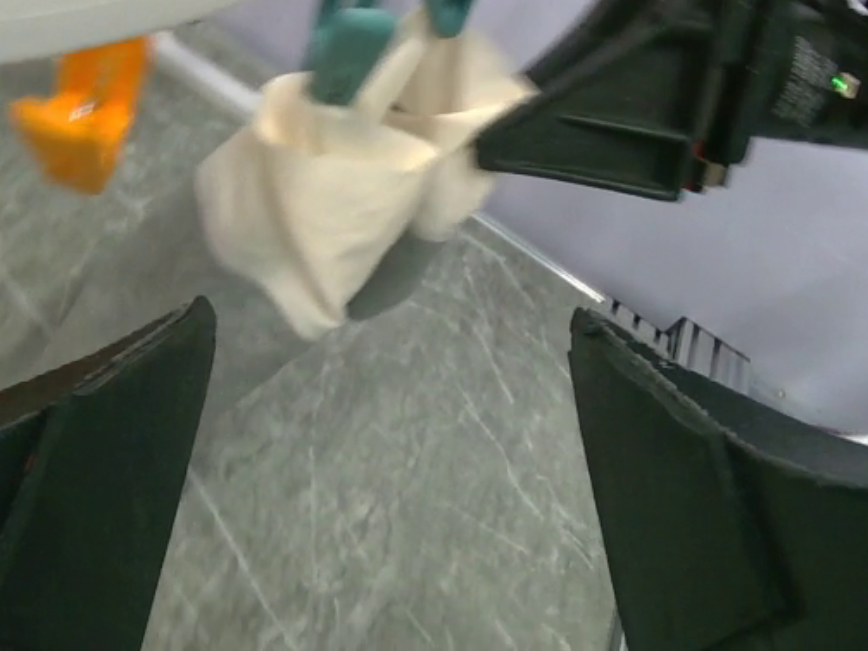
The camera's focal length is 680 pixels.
**Are the gripper and the underwear at (x=337, y=192) aligned to within 0.04 m? Return a boolean.**
True

**How far forward, along the gripper's axis, is the underwear at (x=337, y=192) from the tips of the jaws?**
About 0.059 m along the axis.

